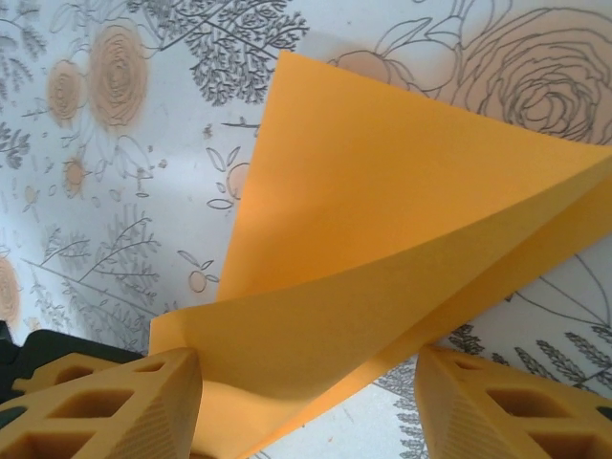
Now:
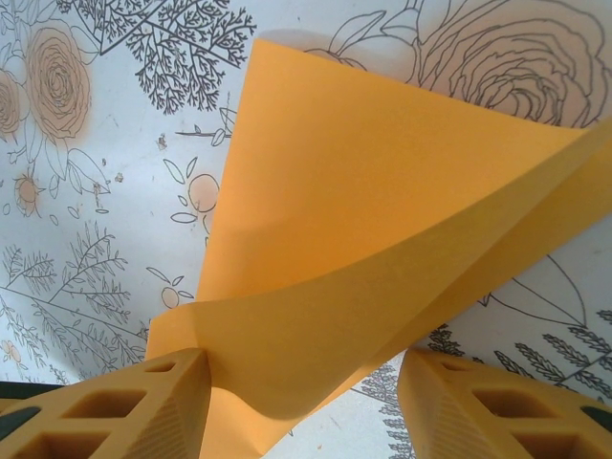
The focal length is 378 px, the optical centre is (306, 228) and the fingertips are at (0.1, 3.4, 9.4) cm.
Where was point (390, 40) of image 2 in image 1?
[433, 44]
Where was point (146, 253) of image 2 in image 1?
[180, 237]
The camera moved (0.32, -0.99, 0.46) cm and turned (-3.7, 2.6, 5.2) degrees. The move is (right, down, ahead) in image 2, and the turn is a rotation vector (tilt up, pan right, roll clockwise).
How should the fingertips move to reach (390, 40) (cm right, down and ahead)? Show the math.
Same point in image 1: (433, 44)
Lens distortion: small
Without the rotation = (433, 44) rotated by (3.7, -2.6, -5.2) degrees = (400, 5)
Disparity in y = 5 − 40 = -35 px
Pixels from centre = 5 − 228 = -223 px
Depth = (focal length × move down − pixels from centre × move ahead) ÷ disparity = (378 × (-0.99) − (-223) × 0.46) ÷ (-35) = (-374.22 − (-102.58)) ÷ (-35) = -271.64 ÷ (-35) = 7.8 cm
Right of the camera = (x − centre x) × depth ÷ focal length = (390 − 306) × 7.8 ÷ 378 = 1.7 cm
Down from the camera = (y − centre y) × depth ÷ focal length = (40 − 228) × 7.8 ÷ 378 = -3.9 cm
From the fingertips = (right, down, depth) − fingertips = (1.7, -3.9, 7.8) − (0.1, 3.4, 9.4) = (1.6, -7.3, -1.6) cm
Would the fingertips close on that exact spot? no
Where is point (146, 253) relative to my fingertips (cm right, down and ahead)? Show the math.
Same point in image 1: (180, 237)
Lens distortion: small
Without the rotation = (180, 237) rotated by (3.7, -2.6, -5.2) degrees = (161, 225)
Disparity in y = 225 − 253 = -28 px
Pixels from centre = 225 − 228 = -3 px
Depth = (focal length × move down − pixels from centre × move ahead) ÷ disparity = (378 × (-0.99) − (-3) × 0.46) ÷ (-28) = (-374.22 − (-1.38)) ÷ (-28) = -372.84 ÷ (-28) = 13.3 cm
Right of the camera = (x − centre x) × depth ÷ focal length = (146 − 306) × 13.3 ÷ 378 = -5.6 cm
Down from the camera = (y − centre y) × depth ÷ focal length = (253 − 228) × 13.3 ÷ 378 = 0.9 cm
From the fingertips = (right, down, depth) − fingertips = (-5.6, 0.9, 13.3) − (0.1, 3.4, 9.4) = (-5.7, -2.5, 3.9) cm
Would the fingertips close on that exact spot? no
